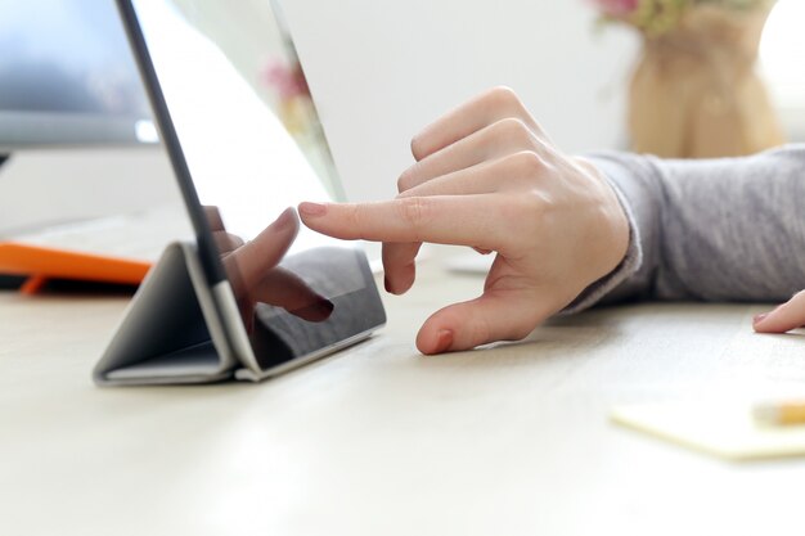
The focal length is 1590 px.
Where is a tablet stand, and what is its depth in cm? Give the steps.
Position in the image: (170, 329)
Edges: (143, 383), (196, 247)
Span in pixels = sqrt((196 - 143)^2 + (383 - 247)^2) = 146 px
Real span: about 6.0 cm
Depth = focal length * real span / span in pixels = 1590 * 6.0 / 146 = 65.3 cm
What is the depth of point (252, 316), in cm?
63.2
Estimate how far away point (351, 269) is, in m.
0.732
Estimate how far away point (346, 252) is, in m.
0.733
